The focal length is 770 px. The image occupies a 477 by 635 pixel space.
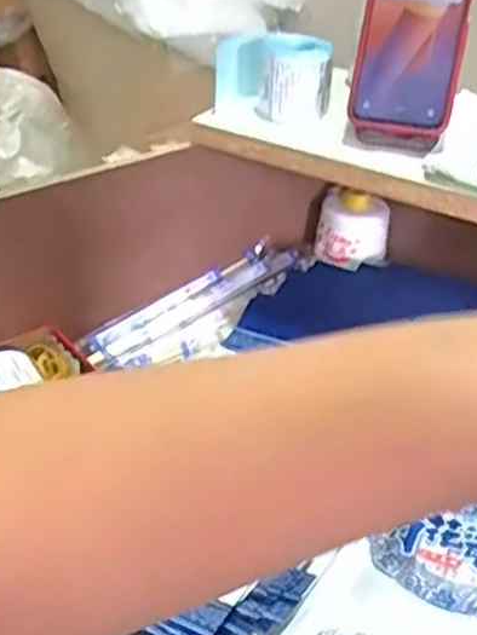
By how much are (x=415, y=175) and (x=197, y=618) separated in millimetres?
359

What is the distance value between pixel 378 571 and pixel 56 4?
1304mm

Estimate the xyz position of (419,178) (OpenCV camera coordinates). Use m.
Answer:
(0.136, -0.103, 0.591)

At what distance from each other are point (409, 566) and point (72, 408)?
0.330 metres

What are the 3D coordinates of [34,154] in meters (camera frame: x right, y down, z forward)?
(-0.400, -0.315, 1.559)

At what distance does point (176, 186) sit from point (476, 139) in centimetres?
26.6

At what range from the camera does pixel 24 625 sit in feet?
0.699

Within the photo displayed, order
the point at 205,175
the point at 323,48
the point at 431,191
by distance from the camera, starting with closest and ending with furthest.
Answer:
the point at 431,191 < the point at 323,48 < the point at 205,175

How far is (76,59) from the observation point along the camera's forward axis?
153.0cm

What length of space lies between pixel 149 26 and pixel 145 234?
1.861 ft

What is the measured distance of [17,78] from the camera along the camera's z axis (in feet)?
4.927

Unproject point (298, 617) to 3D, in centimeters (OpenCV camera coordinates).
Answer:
(3.8, 18.9, 46.3)

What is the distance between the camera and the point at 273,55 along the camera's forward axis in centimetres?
65.7

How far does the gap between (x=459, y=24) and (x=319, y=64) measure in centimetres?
11.1

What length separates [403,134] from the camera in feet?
2.033

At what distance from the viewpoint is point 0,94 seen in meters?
1.486

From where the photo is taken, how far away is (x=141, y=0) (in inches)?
47.03

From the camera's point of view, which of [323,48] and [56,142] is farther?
[56,142]

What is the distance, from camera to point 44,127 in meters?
1.561

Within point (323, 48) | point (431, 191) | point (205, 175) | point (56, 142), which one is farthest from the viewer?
point (56, 142)

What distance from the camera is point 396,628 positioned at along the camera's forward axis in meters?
0.413

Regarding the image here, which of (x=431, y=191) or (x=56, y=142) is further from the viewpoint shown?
(x=56, y=142)
